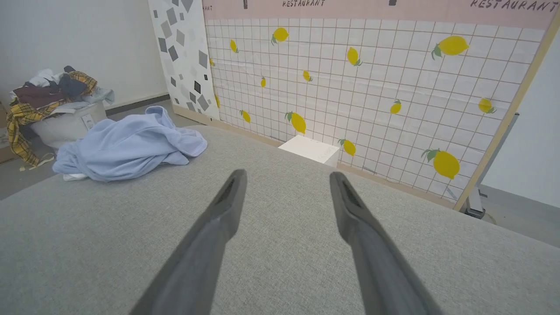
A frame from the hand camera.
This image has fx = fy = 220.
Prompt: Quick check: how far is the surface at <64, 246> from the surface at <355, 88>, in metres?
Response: 0.858 m

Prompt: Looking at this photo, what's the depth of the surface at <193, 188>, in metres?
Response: 0.342 m

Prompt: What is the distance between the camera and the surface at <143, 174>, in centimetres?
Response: 36.9 cm

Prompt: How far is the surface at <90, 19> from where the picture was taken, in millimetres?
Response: 1410 mm

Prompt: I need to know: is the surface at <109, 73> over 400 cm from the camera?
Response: Nope

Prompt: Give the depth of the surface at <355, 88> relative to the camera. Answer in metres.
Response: 0.796 m

